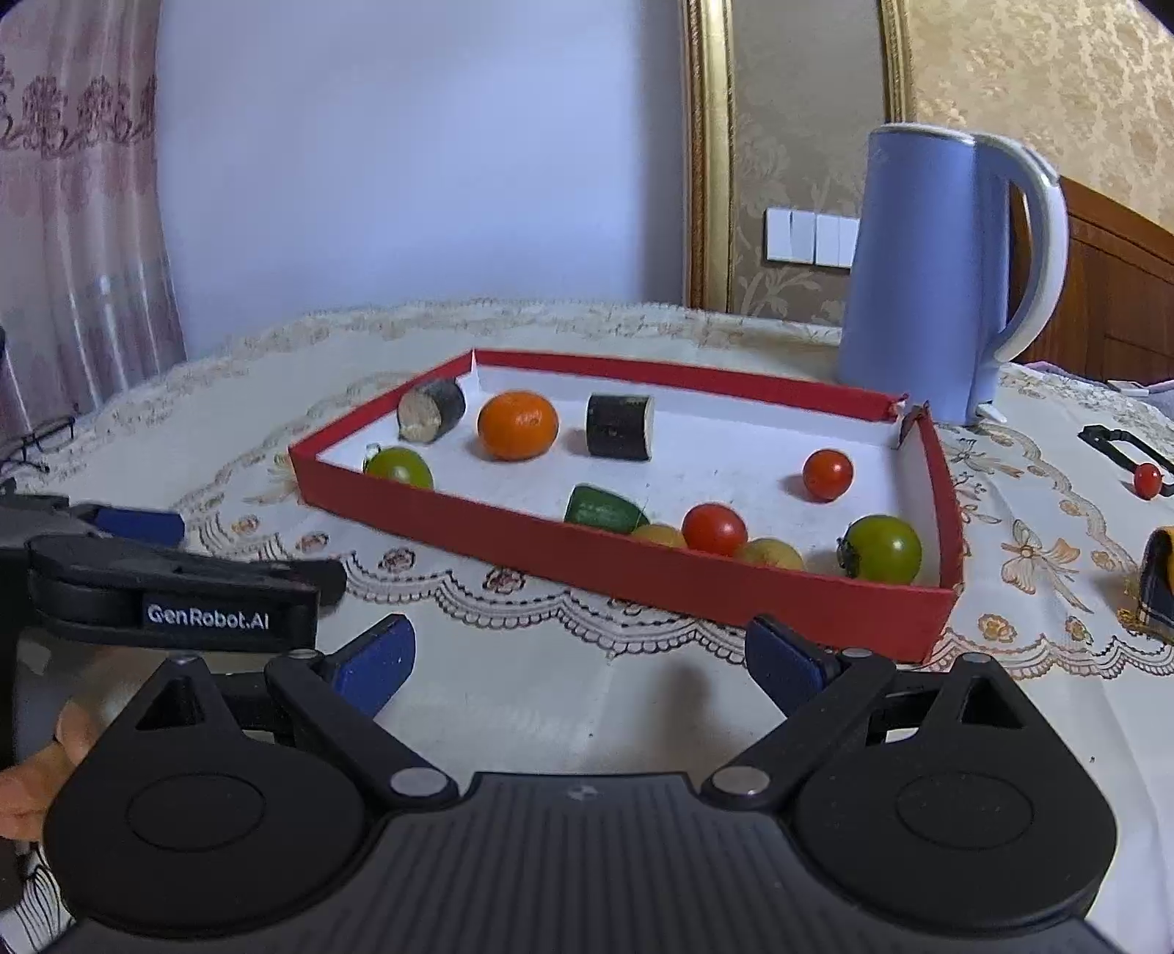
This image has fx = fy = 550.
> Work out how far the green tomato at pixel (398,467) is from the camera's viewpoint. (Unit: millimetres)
Roughly 251 mm.
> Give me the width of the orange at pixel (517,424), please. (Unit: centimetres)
Roughly 4.6 cm.
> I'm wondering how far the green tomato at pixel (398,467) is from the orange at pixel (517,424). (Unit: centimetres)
Roughly 7.4 cm.
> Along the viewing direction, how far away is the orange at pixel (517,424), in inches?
Roughly 11.7 in.
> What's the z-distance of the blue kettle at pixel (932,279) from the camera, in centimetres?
Roughly 31.9 cm.
